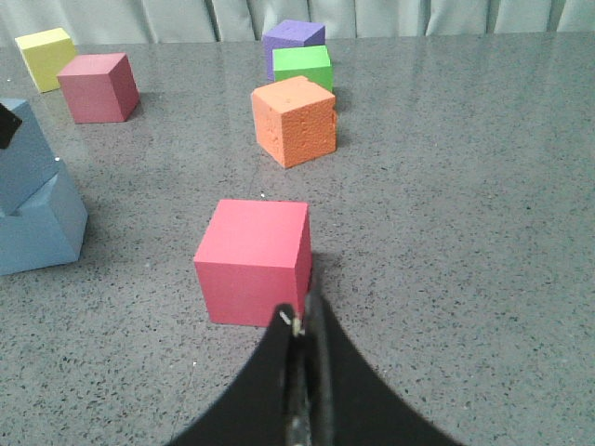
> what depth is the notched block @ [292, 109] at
41.3 cm or so.
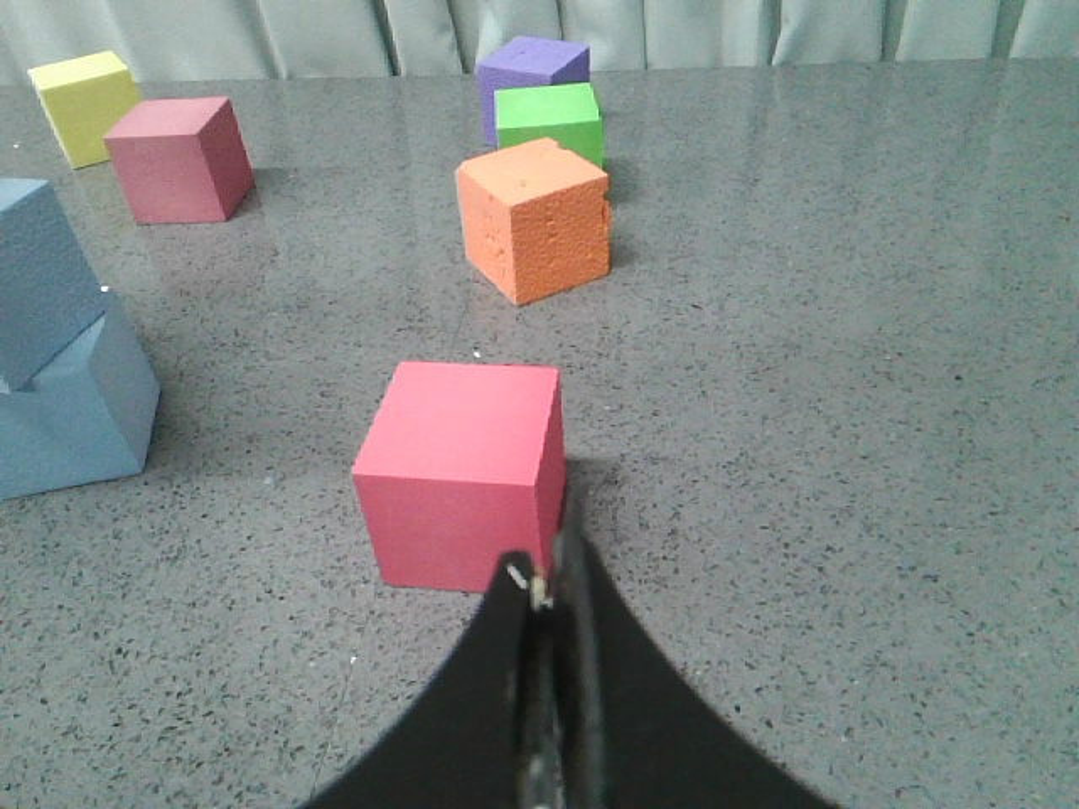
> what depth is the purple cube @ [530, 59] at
57.5 cm or so.
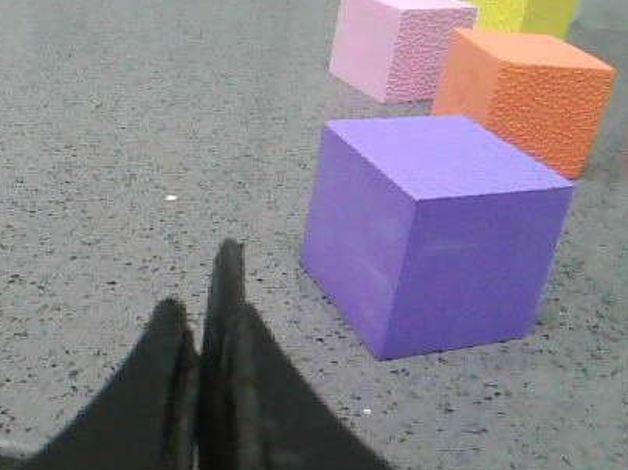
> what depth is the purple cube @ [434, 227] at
22.8 cm or so.
